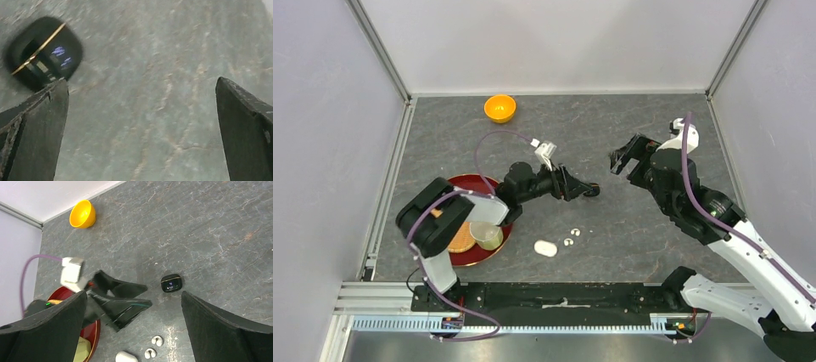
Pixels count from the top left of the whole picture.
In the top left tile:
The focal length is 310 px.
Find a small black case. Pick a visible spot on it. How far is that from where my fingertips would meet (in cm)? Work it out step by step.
Where the fingertips would meet: at (142, 87), depth ≈ 14.9 cm
Small black case: at (44, 53), depth ≈ 19.6 cm
Ahead = object depth − fingertip depth = 19.6 − 14.9 = 4.7 cm
Right of the fingertips ≈ -6.3 cm
Down from the fingertips ≈ -1.6 cm
Distance = √(ahead² + right² + down²) = √(4.7² + (-6.3)² + (-1.6)²) = 8.0 cm
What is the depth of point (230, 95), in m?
0.129
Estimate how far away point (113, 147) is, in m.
0.238
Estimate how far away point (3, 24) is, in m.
0.209
